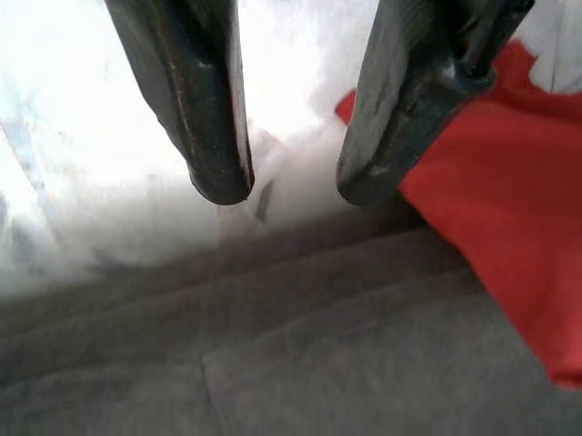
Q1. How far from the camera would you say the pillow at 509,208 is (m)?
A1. 0.321 metres

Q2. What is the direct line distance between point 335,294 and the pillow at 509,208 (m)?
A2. 0.215 metres

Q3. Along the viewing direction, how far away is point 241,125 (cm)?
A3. 7.1 centimetres

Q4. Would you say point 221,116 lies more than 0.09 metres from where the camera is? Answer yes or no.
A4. no

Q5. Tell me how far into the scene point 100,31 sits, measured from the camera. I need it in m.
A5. 0.571 metres

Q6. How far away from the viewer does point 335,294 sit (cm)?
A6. 44.2 centimetres

